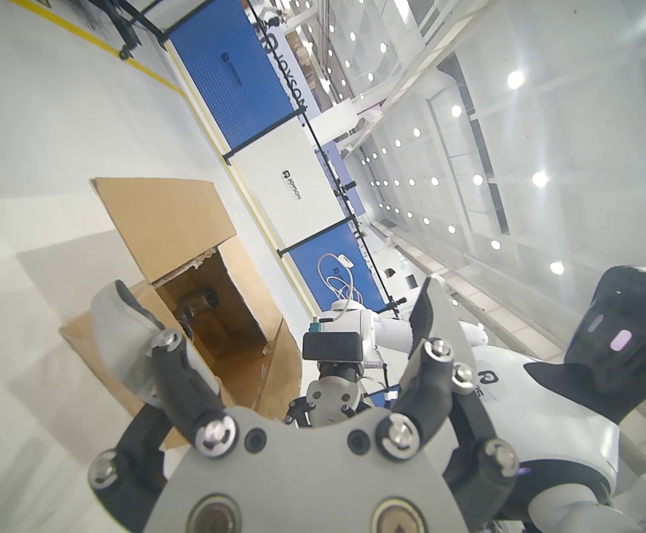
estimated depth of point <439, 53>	4.43 m
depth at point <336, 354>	0.27 m
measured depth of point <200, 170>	2.29 m
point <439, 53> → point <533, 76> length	1.86 m
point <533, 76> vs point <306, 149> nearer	Point <306, 149>
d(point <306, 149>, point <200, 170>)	1.27 m
